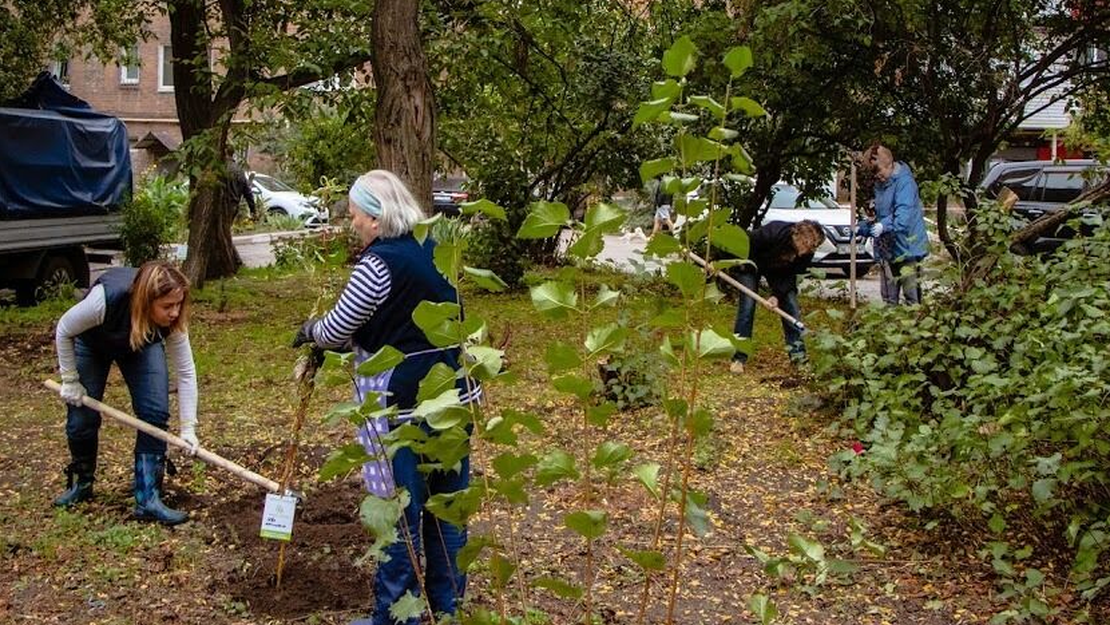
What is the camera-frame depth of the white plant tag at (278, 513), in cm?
406.2
